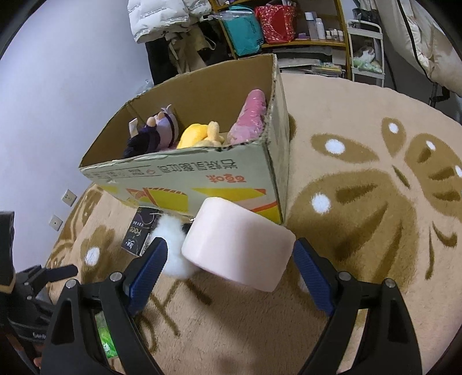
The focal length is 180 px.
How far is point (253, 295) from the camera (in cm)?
13.8
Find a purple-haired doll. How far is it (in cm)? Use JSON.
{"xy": [156, 136], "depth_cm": 21.1}
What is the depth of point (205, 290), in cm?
15.3
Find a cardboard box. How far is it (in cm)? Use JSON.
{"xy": [202, 179], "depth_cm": 11.9}
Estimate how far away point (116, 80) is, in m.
0.839
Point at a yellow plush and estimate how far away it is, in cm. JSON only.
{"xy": [199, 136], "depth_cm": 14.8}
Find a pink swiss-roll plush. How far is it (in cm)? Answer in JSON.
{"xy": [240, 245], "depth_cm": 11.7}
